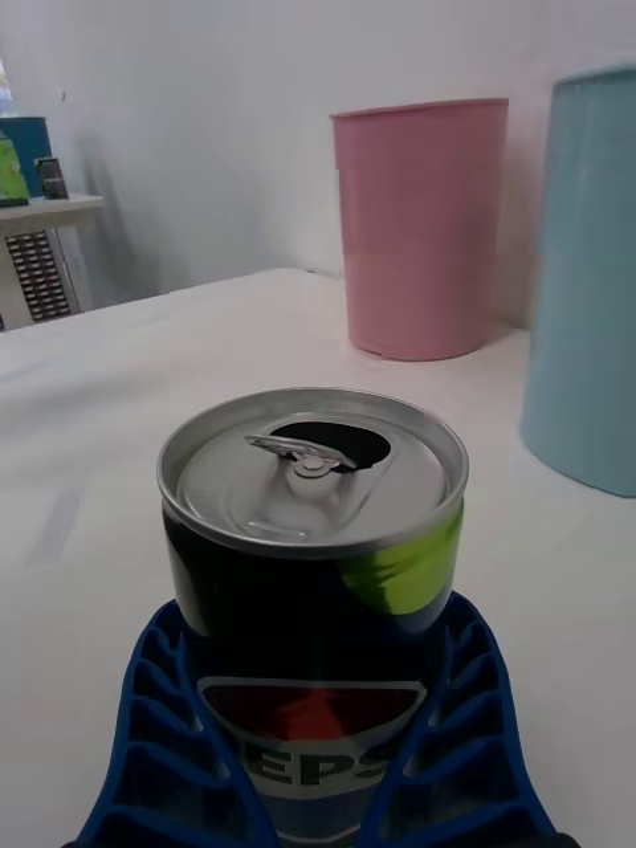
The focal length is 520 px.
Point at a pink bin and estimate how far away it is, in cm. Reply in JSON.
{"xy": [418, 225], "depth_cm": 45.7}
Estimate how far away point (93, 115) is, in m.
1.645
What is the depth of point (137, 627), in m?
0.257
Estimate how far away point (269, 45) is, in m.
0.792
